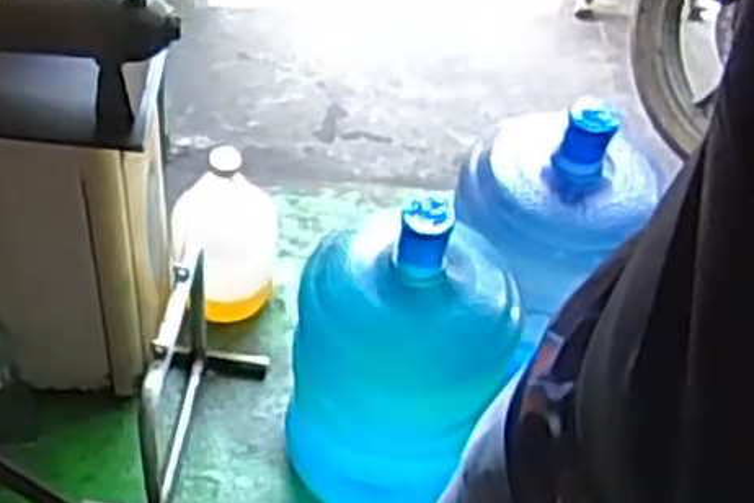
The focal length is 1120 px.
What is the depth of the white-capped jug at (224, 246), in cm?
163.7
